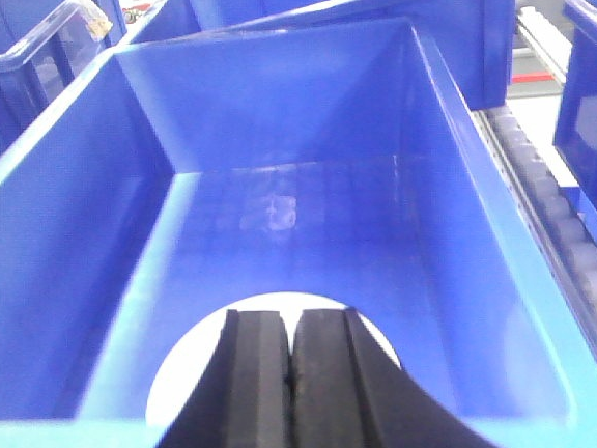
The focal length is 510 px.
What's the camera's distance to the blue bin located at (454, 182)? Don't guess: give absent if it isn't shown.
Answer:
35.3 centimetres.
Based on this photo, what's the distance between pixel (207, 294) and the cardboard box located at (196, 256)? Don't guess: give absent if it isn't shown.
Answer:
absent
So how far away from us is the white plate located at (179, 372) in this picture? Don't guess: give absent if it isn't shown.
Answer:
36.2 centimetres.
